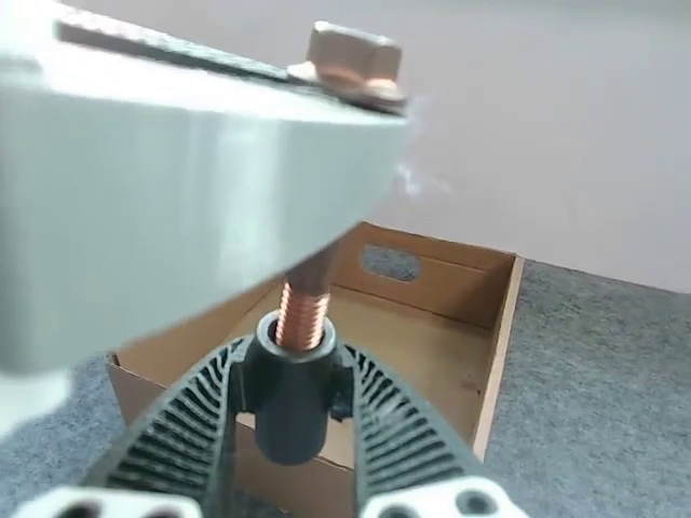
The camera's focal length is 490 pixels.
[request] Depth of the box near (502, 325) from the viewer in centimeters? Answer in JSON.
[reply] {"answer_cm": 26.7}
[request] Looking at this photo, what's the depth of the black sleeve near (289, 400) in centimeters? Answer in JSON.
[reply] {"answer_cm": 10.9}
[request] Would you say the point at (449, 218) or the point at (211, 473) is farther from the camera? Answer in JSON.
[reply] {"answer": "point at (449, 218)"}
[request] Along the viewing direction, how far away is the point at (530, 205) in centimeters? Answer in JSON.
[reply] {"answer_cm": 41.4}
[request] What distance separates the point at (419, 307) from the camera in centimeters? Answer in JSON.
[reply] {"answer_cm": 37.9}
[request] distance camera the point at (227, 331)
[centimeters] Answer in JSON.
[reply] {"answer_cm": 34.0}
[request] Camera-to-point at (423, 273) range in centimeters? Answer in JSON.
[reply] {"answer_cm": 36.5}
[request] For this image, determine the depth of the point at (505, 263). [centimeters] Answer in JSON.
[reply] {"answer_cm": 33.3}
